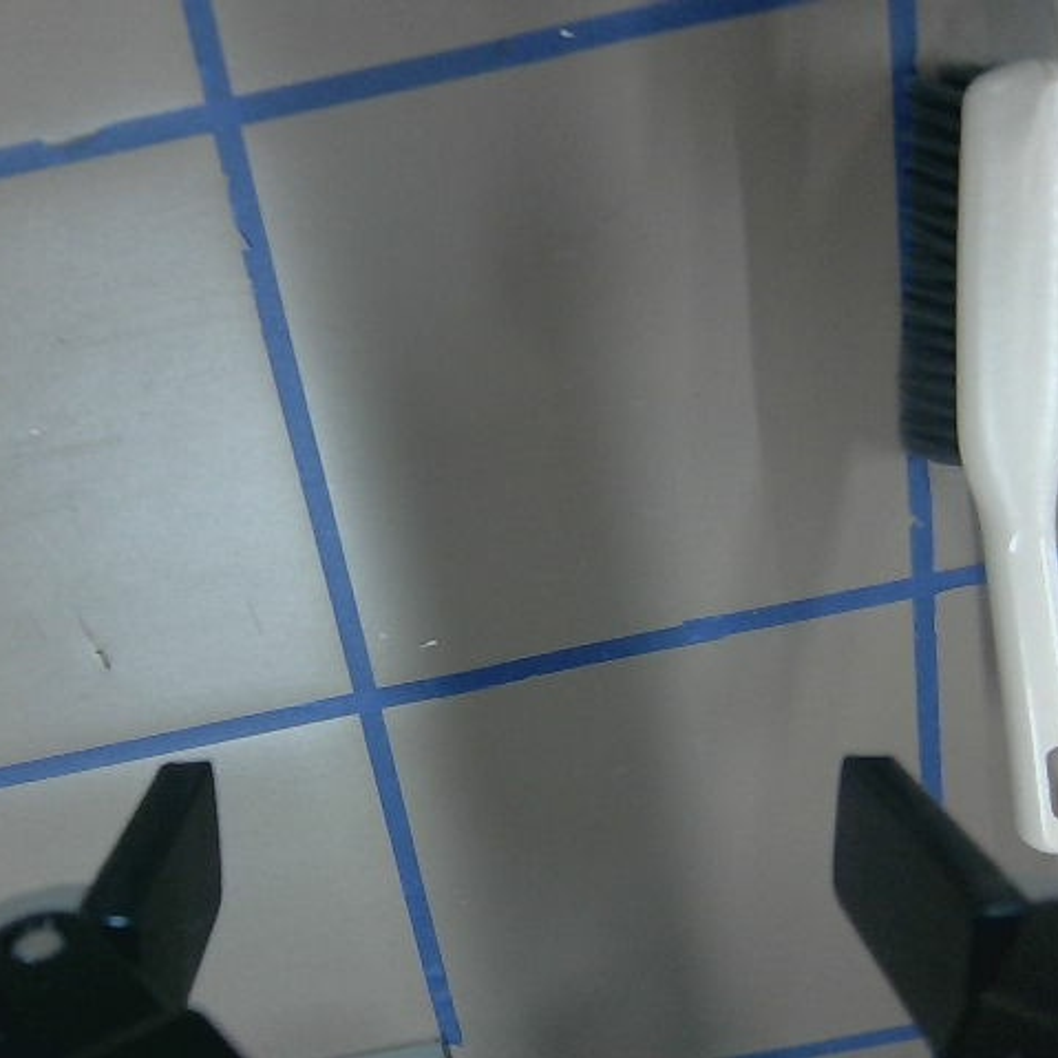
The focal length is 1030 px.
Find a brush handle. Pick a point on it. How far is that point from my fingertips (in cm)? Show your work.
Where the fingertips would meet: at (527, 777), depth ≈ 15.9 cm
Brush handle: at (1021, 144), depth ≈ 33.0 cm
Ahead = object depth − fingertip depth = 33.0 − 15.9 = 17.1 cm
Right of the fingertips ≈ 17.1 cm
Down from the fingertips ≈ -16.1 cm
Straight-line distance = √(ahead² + right² + down²) = √(17.1² + 17.1² + (-16.1)²) = 29.1 cm
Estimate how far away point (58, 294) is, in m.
0.376
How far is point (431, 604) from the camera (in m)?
0.425
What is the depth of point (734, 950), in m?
0.493
